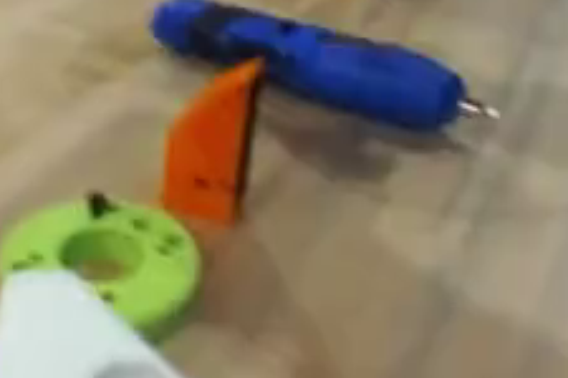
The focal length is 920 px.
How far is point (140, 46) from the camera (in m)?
0.617
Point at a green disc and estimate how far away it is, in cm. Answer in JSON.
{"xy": [117, 240], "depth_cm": 42.2}
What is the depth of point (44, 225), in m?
0.418
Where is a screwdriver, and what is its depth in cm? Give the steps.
Position in the image: (364, 76)
Endpoints: (158, 12), (495, 117)
Span in the image = sqrt((495 - 158)**2 + (117 - 12)**2) = 353 px
Physical span ~ 22.8 cm
Depth = focal length * physical span / span in the image = 920 * 22.8 / 353 = 59.4 cm
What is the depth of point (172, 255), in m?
0.411
